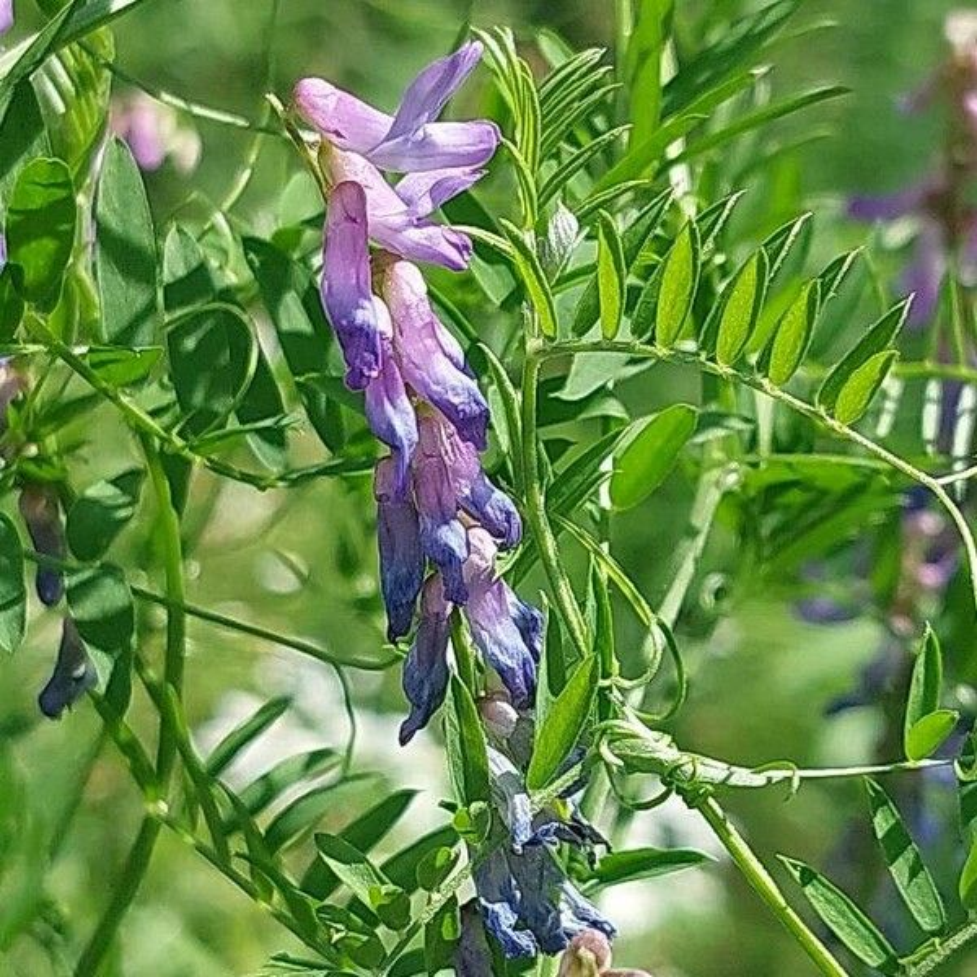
What's the grasp width for the green leaflet located at column 126, row 253? [cm]
Answer:
~0.6 centimetres
Ignoring perspective, which is bigger, the flower raceme located at column 438, row 461 or the purple flower located at column 407, row 122?
Answer:
The flower raceme
What's the overall length of the green leaflet located at column 126, row 253? [cm]
Answer:
~1.9 centimetres
